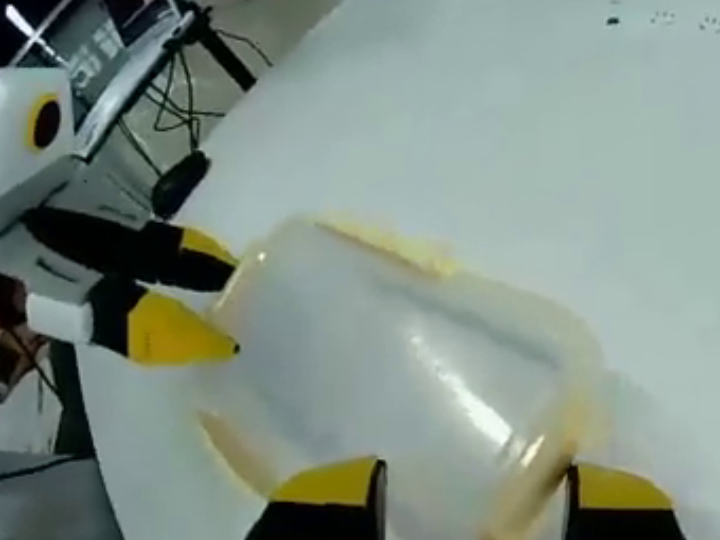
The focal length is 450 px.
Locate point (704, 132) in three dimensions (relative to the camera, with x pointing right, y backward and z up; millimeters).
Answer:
(180, -177, 74)

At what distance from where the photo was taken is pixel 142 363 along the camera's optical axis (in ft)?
0.543

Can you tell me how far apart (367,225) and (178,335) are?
0.517ft

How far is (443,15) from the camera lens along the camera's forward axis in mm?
399

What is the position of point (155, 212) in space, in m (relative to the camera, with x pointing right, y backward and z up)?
(-0.271, -0.537, 0.069)

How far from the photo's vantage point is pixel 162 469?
306mm

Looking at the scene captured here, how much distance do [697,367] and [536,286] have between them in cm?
8.6

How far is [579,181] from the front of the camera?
8.40 inches

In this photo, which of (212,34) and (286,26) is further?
(286,26)

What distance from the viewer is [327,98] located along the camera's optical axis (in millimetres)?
434

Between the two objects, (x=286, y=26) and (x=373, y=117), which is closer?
(x=373, y=117)

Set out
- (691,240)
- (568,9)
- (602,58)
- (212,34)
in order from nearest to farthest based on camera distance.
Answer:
(691,240) < (602,58) < (568,9) < (212,34)

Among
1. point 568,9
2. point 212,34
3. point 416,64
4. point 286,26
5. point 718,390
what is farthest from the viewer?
point 286,26

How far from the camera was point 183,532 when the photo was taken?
262 millimetres

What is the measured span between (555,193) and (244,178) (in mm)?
324

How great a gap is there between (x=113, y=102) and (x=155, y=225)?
47.2cm

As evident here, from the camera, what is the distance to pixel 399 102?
0.351m

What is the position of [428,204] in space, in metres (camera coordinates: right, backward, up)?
(0.042, -0.270, 0.040)

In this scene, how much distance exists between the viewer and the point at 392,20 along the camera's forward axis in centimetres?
46.2

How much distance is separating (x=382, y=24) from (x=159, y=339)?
44.8 centimetres

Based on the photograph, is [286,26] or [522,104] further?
[286,26]

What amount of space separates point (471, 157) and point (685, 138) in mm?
133

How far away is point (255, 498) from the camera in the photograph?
0.240 meters
